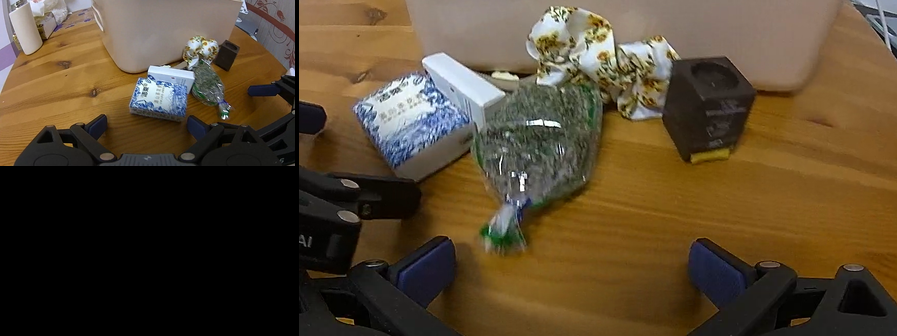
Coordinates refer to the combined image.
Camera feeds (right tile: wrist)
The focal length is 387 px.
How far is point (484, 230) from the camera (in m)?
0.150
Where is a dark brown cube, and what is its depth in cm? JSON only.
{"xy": [709, 106], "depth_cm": 16.3}
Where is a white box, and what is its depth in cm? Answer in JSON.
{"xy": [464, 88], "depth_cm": 18.1}
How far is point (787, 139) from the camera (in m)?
0.206
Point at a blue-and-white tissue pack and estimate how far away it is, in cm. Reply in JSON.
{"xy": [412, 124], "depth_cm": 17.5}
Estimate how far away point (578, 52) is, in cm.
18.6
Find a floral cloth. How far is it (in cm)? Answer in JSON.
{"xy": [600, 55], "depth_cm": 18.0}
